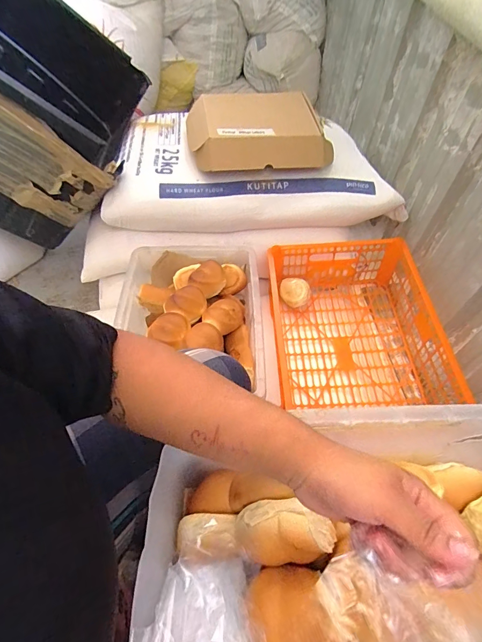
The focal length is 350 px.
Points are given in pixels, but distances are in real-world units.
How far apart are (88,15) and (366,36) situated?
2.939ft

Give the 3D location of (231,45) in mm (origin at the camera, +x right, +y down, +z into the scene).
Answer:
(-36, -1056, 1338)

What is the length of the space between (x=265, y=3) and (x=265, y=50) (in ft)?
0.438

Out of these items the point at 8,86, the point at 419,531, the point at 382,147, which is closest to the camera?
the point at 419,531

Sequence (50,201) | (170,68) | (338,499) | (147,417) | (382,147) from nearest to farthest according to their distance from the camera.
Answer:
(338,499) < (147,417) < (50,201) < (382,147) < (170,68)

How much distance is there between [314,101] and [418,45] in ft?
2.368

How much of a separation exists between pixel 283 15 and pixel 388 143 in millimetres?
750

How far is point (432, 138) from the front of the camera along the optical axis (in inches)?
29.93

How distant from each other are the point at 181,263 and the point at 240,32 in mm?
1068

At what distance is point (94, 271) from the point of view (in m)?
0.919

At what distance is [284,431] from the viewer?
0.250 m

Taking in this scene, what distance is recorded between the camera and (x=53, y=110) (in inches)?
24.66

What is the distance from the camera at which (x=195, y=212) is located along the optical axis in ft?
2.676

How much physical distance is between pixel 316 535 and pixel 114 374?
222 mm

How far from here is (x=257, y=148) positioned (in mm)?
786

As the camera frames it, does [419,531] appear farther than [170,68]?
No

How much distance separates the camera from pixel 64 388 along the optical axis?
0.229 metres

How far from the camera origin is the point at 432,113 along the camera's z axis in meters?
0.772

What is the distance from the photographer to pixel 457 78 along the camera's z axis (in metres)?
0.669

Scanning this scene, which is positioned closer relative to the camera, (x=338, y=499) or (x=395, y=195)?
(x=338, y=499)

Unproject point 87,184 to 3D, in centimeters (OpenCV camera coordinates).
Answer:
(-32.4, -28.8, 73.7)

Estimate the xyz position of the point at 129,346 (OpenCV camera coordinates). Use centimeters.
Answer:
(-9.3, 2.2, 29.1)

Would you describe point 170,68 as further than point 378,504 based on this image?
Yes
